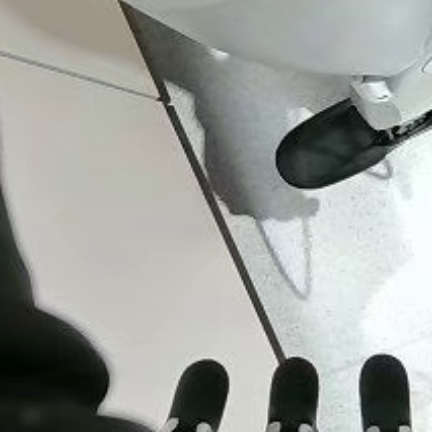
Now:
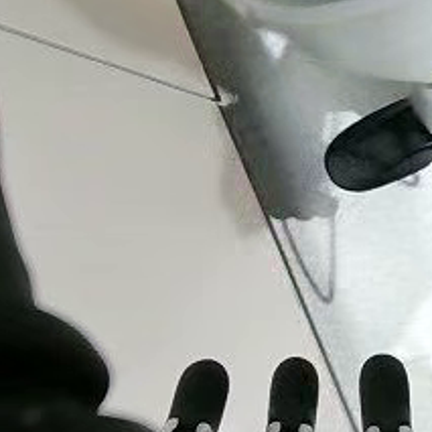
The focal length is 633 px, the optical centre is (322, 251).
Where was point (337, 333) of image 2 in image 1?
[291, 331]
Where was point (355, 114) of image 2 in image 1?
[307, 113]
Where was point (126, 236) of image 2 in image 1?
[49, 239]
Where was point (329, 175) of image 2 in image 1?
[280, 173]
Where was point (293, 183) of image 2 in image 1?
[244, 181]
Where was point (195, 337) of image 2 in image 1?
[128, 340]
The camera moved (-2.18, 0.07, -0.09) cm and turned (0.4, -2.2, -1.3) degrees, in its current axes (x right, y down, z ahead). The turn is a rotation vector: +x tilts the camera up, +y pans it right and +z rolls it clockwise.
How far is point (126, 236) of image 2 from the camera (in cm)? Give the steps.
In image 1: (49, 239)
Lens distortion: too large to triangulate
Depth by eye ≈ 30.3 cm
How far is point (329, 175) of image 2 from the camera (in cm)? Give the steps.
In image 1: (280, 173)
Lens distortion: small
With the camera's turn undone = (280, 173) rotated by (-0.4, 2.2, 1.3) degrees = (306, 177)
Parallax in x = 306 - 329 = -23 px
Pixels from centre = 306 - 322 = -16 px
Depth = (focal length · move right - pixels from centre · move ahead) / parallax = (633 · (-2.18) - (-16) · (-0.09)) / (-23) = (-1379.94 - 1.44) / (-23) = -1381.38 / (-23) = 60.1 cm
